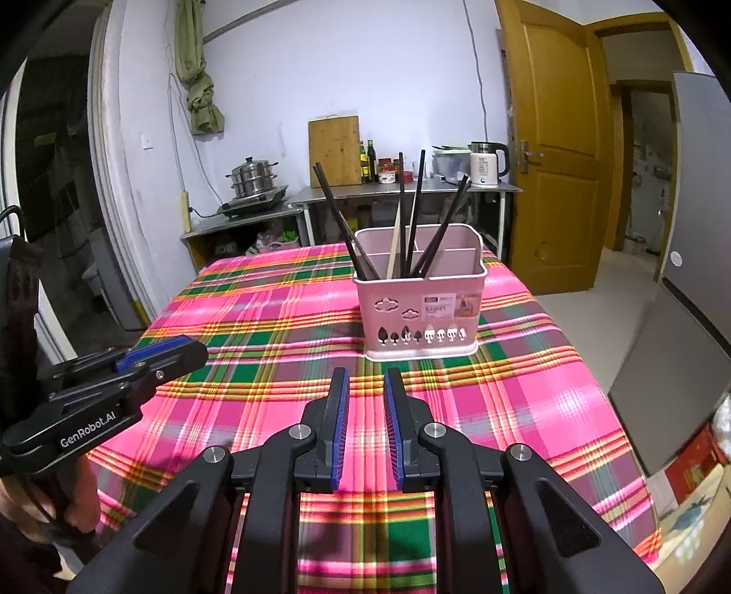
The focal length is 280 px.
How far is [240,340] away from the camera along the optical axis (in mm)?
416

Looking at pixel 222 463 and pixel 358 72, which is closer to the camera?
pixel 222 463

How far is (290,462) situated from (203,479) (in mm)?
26

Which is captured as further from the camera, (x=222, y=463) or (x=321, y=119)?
(x=321, y=119)

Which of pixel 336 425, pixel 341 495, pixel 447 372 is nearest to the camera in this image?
pixel 336 425

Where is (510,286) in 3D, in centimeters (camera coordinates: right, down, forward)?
(26.2, -3.8, 45.4)

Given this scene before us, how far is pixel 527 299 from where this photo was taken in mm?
413

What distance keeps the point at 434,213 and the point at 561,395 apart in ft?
5.08

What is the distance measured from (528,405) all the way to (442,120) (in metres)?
1.74

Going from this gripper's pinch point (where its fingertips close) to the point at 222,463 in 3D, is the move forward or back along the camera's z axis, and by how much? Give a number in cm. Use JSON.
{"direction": "back", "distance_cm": 6.7}

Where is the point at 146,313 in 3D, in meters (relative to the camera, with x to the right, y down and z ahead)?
(-1.216, 0.033, 1.232)

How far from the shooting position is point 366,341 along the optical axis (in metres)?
0.35

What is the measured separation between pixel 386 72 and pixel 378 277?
167.7 centimetres

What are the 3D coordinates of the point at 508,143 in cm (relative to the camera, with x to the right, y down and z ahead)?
(95.5, -108.6, 145.0)

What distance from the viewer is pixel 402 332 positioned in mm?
330

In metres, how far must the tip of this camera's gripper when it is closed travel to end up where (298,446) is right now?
0.06

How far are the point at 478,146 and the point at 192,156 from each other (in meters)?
1.62

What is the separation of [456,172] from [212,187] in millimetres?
1549

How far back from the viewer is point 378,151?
153.7 centimetres

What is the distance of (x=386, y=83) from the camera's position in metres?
1.30

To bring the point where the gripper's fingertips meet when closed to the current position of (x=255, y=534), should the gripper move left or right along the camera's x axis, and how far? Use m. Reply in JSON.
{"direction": "left", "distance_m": 0.025}

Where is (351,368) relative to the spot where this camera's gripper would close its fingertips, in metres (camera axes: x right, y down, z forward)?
(-0.017, 0.039, 0.212)

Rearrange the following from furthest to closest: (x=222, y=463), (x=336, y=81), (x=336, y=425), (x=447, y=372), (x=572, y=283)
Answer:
(x=572, y=283) > (x=336, y=81) > (x=447, y=372) > (x=336, y=425) > (x=222, y=463)

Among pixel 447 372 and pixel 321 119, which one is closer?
pixel 447 372

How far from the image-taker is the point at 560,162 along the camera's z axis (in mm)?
1163

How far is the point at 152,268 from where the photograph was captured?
1.13 meters

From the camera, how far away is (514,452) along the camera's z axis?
2.57 inches
